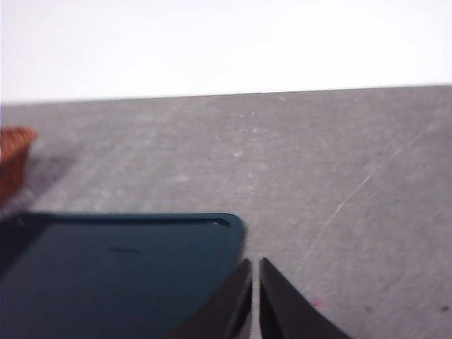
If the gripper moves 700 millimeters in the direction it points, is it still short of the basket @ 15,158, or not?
Nope.
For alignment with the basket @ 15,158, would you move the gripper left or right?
Going by the photo, left.
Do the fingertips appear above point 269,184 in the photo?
Nope.
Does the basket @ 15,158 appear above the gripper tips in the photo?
Yep.
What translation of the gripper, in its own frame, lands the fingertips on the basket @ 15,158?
Go 278 millimeters to the left, 47 millimeters down and 287 millimeters forward.
